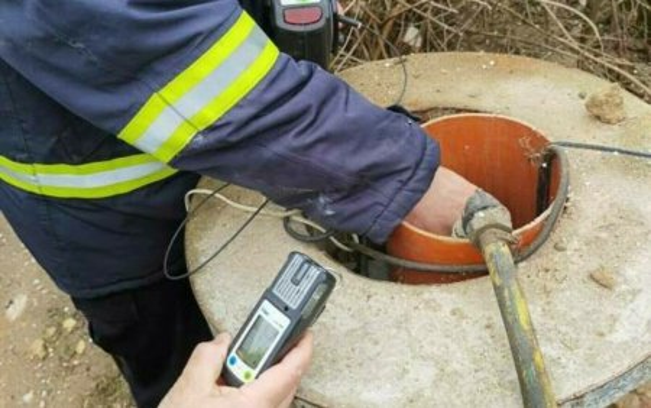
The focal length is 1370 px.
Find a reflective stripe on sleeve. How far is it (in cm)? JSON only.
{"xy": [203, 91], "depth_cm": 185.9}
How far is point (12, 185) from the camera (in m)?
2.21
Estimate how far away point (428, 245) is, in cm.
207.6
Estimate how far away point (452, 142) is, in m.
2.33
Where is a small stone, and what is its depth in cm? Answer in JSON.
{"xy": [606, 104], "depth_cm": 227.4}
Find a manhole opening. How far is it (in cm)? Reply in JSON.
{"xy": [492, 171], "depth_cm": 237.5}
